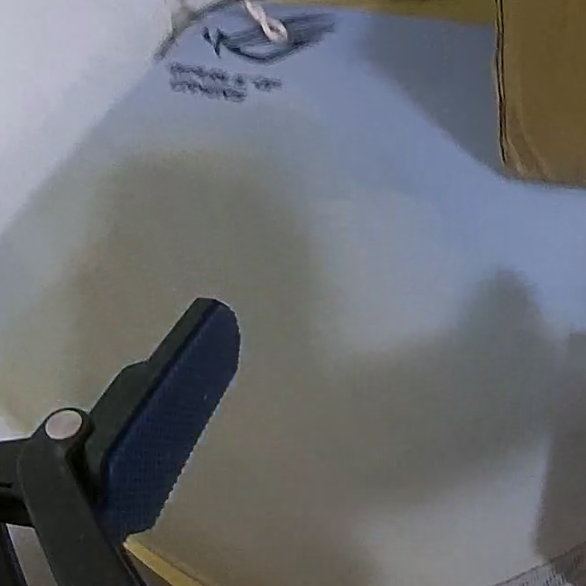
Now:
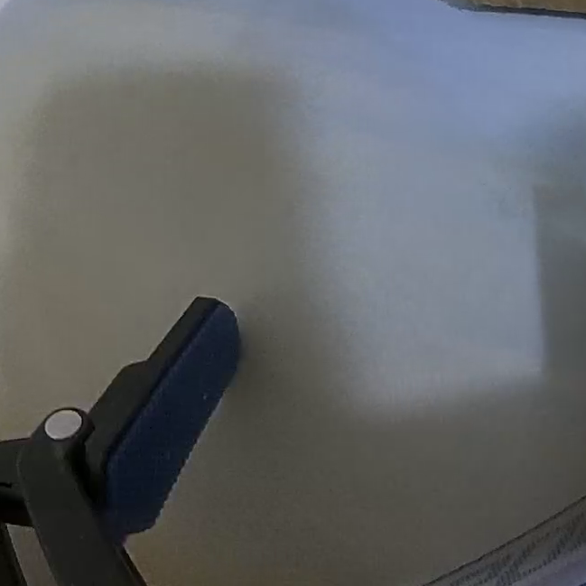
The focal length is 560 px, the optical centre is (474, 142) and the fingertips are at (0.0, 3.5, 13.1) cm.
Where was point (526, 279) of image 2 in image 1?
[543, 398]
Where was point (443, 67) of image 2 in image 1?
[489, 230]
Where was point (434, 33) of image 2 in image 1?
[481, 199]
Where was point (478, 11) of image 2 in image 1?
[518, 182]
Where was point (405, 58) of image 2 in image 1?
[459, 219]
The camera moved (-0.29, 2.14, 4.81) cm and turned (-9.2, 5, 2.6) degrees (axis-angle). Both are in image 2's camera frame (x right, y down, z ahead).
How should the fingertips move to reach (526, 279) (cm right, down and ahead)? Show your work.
In image 1: (543, 398)
Lens distortion: too large to triangulate
Depth by eye ≈ 12.2 cm
Right of the camera = (x − centre x) × depth / focal length = (526 − 474) × 12.2 / 560 = 1.1 cm
Down from the camera = (y − centre y) × depth / focal length = (279 − 142) × 12.2 / 560 = 3.0 cm
From the fingertips = (right, down, depth) − fingertips = (1.1, 3.0, 12.2) − (0.0, 3.5, 13.1) = (1.1, -0.5, -0.9) cm
Would the fingertips close on that exact spot? yes
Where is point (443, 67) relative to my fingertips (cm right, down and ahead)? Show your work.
In image 1: (489, 230)
Lens distortion: small
Without the rotation = (489, 230) rotated by (9.2, -5, -2.6) degrees = (442, 140)
Parallax in y = 140 − 67 = 73 px
Pixels from centre = 140 − 142 = -2 px
Depth = (focal length × move down − pixels from centre × move ahead) / parallax = (560 × 2.14 − (-2) × 4.81) / 73 = (1198.4 − (-9.62)) / 73 = 1208.02 / 73 = 16.5 cm
Right of the camera = (x − centre x) × depth / focal length = (443 − 474) × 16.5 / 560 = -0.9 cm
Down from the camera = (y − centre y) × depth / focal length = (67 − 142) × 16.5 / 560 = -2.2 cm
From the fingertips = (right, down, depth) − fingertips = (-0.9, -2.2, 16.5) − (0.0, 3.5, 13.1) = (-0.9, -5.7, 3.4) cm
Would the fingertips close on that exact spot? no
